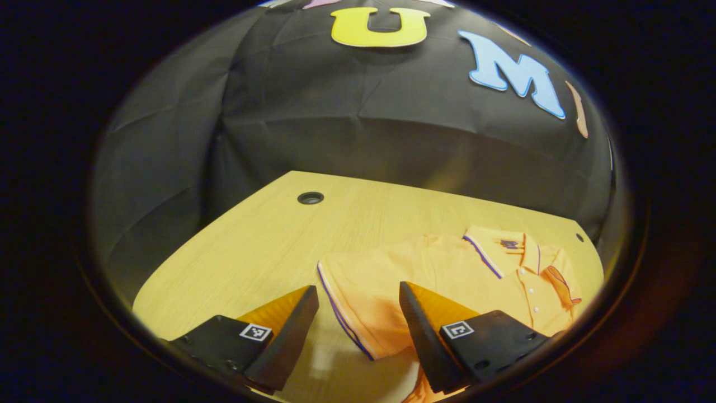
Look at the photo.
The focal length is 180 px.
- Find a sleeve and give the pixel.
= (358, 302)
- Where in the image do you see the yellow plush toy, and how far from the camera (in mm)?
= no yellow plush toy visible
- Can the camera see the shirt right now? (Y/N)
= Y
